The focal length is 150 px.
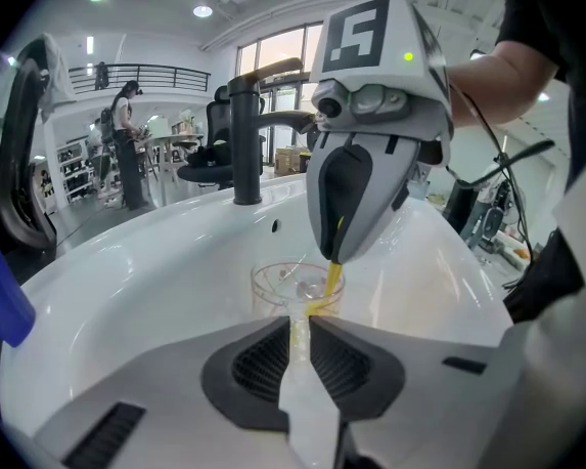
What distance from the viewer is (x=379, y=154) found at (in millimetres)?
93

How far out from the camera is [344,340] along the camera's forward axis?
2.53 inches

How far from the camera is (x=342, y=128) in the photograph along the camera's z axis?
0.11 m

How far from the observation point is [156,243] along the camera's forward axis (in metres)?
0.13

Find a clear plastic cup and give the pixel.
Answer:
(298,285)

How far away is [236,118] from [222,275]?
0.20m

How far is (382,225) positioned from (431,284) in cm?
19.3

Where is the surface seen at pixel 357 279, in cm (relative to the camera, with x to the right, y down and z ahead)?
(12.4, 8.6, 27.5)

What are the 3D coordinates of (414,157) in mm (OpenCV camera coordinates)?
(77, -50, 77)

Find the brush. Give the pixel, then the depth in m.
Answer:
(329, 283), 0.144 m

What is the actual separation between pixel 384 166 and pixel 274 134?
15.791 ft

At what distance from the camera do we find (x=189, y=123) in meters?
1.32

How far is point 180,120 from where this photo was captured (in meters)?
1.29

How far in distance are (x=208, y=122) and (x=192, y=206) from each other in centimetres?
142.0

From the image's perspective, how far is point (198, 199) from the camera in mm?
219

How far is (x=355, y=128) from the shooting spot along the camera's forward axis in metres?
0.10

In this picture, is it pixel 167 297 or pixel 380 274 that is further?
pixel 380 274

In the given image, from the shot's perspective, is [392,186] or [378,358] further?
[392,186]

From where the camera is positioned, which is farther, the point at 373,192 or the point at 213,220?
the point at 213,220
